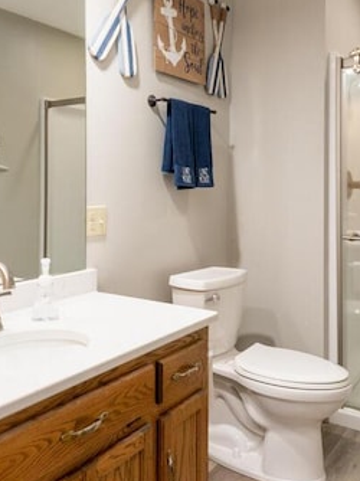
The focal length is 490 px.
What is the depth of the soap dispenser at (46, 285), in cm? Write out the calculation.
Opposite edges: (45, 257), (45, 321)
Physical size ≈ 19.7 cm
Size in the image = 321 - 257 = 64 px
Depth = focal length × physical size / size in the image = 490 × 19.7 / 64 = 150.8 cm
